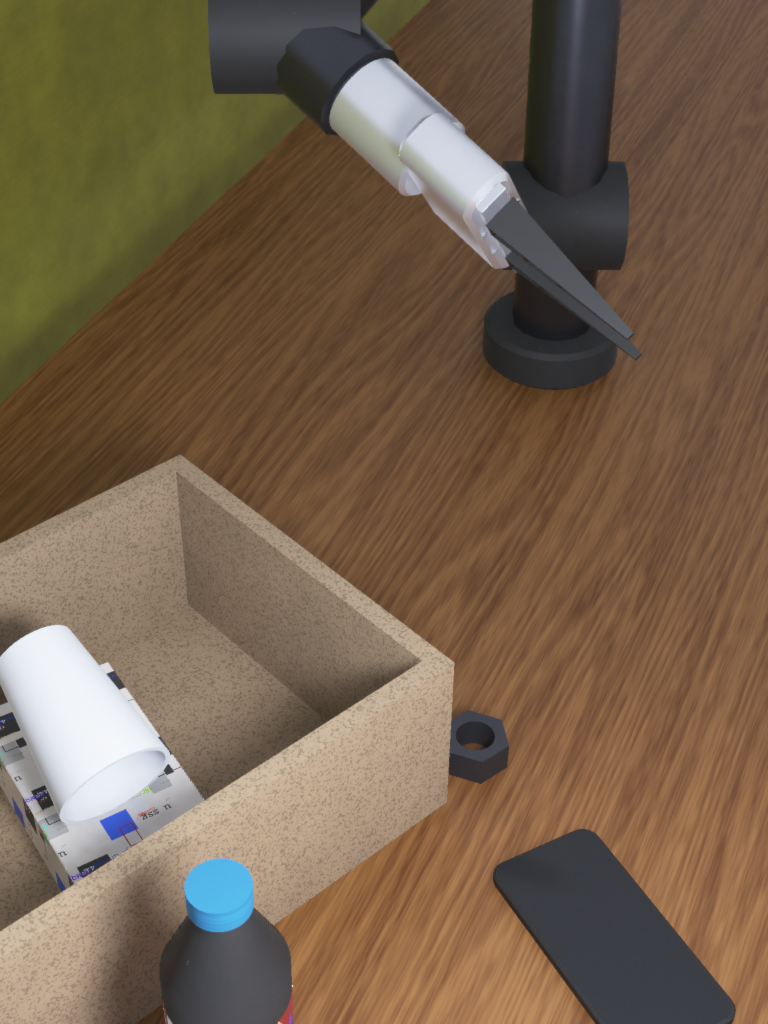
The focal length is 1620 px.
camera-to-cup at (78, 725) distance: 89 cm
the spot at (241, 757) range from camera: 102 cm
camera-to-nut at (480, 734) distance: 103 cm
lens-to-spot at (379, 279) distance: 147 cm
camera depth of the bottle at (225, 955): 72 cm
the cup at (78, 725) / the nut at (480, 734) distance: 27 cm
